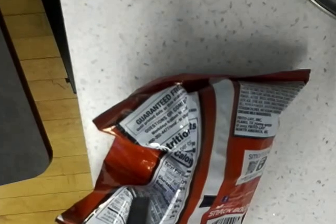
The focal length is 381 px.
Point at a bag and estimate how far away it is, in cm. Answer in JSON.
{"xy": [210, 161], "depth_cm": 21.7}
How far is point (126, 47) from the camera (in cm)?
24.4
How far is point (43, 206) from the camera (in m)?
1.23
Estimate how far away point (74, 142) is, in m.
1.16
